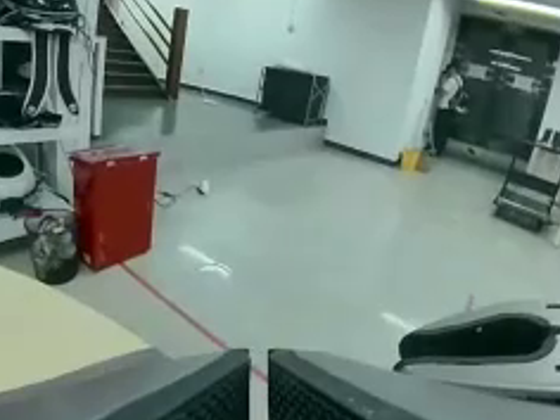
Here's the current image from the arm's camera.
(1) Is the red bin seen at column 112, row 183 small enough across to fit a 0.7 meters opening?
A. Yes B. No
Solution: A
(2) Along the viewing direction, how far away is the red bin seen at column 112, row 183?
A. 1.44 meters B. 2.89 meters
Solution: A
